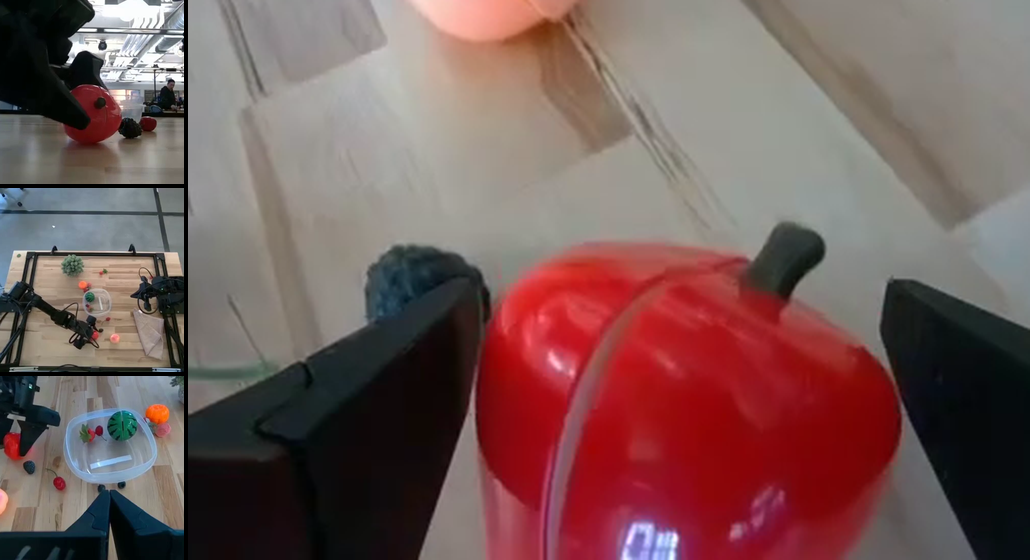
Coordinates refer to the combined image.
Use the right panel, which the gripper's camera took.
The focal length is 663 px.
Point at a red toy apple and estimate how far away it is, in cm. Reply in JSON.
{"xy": [673, 397], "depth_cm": 7.6}
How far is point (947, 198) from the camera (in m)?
0.138
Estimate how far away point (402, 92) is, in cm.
16.9
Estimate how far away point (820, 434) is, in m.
0.077
